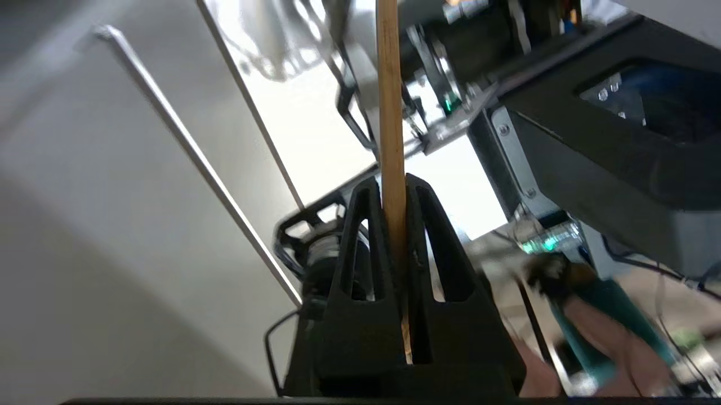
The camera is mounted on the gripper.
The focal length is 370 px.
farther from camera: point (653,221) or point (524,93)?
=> Point (524,93)
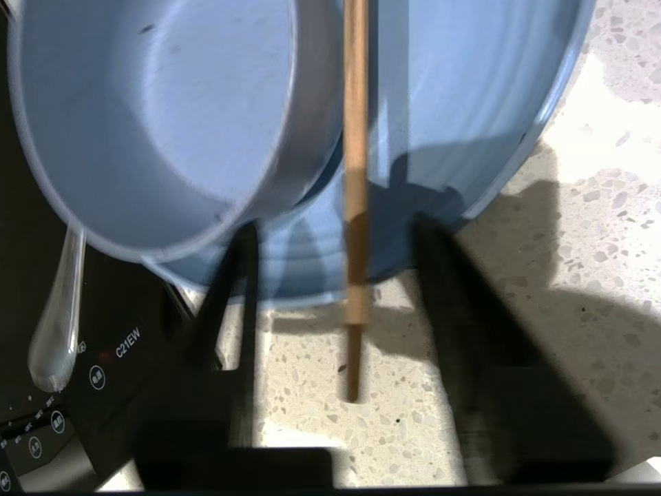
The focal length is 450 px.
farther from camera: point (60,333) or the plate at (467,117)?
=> Point (60,333)
